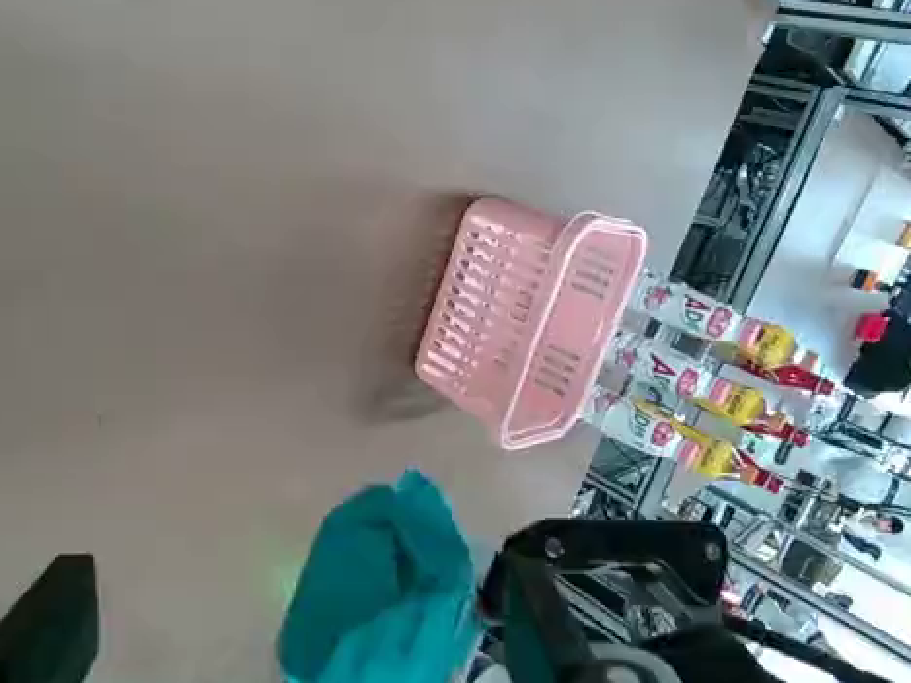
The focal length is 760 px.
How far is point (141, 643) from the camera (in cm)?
76.5
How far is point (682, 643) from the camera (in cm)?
21.1
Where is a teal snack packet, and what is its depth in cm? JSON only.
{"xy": [380, 610], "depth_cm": 20.0}
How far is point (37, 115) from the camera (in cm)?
48.6
